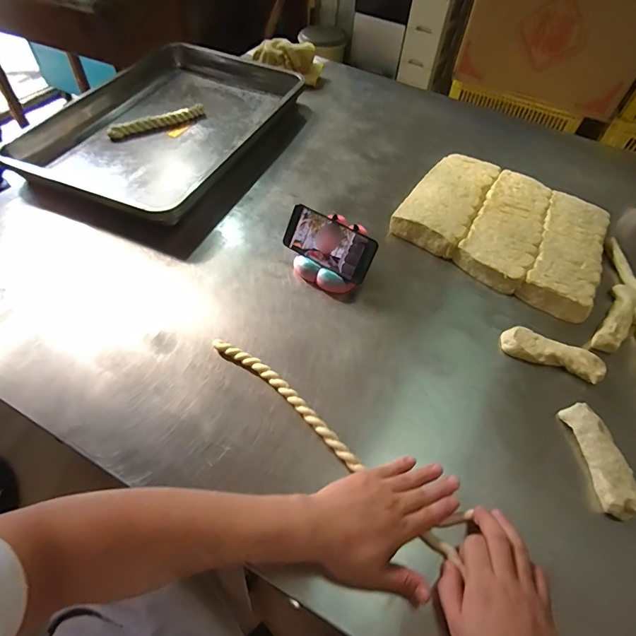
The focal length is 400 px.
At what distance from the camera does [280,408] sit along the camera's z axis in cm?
53.8

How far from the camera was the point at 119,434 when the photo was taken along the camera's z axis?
50.3 centimetres

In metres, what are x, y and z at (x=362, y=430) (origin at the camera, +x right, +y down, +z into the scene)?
(0.059, 0.149, 0.533)

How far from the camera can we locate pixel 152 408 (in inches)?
20.71

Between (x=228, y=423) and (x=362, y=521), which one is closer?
(x=362, y=521)

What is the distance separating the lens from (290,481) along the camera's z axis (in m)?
0.479

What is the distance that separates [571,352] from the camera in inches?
23.45

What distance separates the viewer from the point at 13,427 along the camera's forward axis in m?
1.162

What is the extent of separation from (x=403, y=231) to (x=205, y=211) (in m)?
0.388

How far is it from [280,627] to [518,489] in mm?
631

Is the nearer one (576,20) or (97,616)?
(97,616)

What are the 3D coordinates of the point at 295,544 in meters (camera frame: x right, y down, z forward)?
(-0.022, 0.221, 0.391)

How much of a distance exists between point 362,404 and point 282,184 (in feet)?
1.710

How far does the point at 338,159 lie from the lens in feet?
3.039

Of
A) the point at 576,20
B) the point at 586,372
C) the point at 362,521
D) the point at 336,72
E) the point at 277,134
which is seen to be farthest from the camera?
the point at 576,20

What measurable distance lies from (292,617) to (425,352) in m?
0.672

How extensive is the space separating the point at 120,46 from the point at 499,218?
1332mm

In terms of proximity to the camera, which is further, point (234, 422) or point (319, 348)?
point (319, 348)

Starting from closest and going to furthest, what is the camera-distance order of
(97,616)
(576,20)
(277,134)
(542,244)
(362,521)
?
(362,521) → (97,616) → (542,244) → (277,134) → (576,20)

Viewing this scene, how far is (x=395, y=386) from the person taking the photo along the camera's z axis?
581 mm

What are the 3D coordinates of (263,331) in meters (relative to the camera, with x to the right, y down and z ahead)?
(-0.084, 0.020, 0.617)

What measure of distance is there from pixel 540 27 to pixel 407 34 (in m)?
0.721

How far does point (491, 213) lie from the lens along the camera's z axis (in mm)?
752
